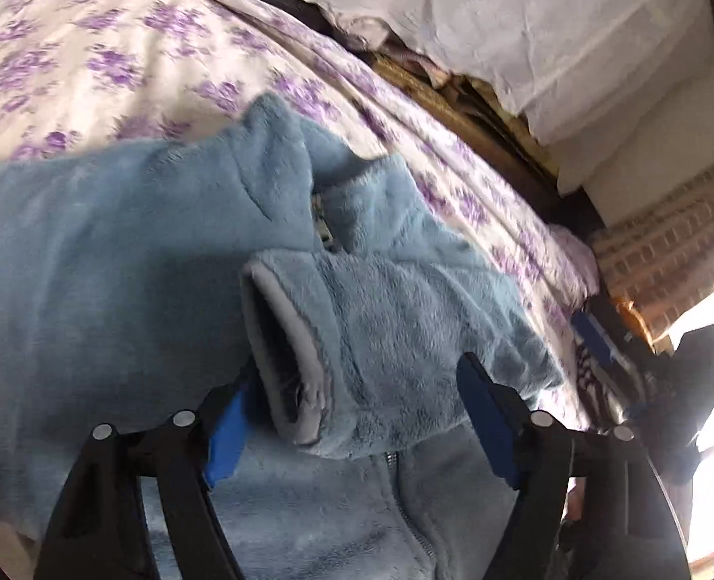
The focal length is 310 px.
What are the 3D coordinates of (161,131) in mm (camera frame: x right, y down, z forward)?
(-124, -99, 147)

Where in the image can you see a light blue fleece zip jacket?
(92,275)

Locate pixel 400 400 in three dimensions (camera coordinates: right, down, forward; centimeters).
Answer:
(1.9, 5.0, 13.2)

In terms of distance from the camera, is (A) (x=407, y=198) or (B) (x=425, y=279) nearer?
(B) (x=425, y=279)

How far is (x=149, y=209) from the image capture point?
0.110 m

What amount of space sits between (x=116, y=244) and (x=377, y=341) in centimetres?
12.0

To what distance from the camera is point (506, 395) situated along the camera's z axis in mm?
83

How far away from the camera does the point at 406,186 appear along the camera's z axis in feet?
0.747

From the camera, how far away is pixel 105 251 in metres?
0.091

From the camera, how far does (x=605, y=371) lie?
0.679 feet

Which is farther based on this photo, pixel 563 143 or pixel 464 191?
pixel 563 143

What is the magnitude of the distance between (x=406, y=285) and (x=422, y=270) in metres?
0.026

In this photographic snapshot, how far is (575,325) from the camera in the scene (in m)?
0.225

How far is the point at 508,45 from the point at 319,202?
514mm

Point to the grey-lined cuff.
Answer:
[288,341]

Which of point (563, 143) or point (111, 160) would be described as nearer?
point (111, 160)

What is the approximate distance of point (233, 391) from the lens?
87mm

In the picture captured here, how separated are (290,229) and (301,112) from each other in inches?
5.62

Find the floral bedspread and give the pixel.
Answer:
(92, 50)

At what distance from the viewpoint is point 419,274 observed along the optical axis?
0.176 m
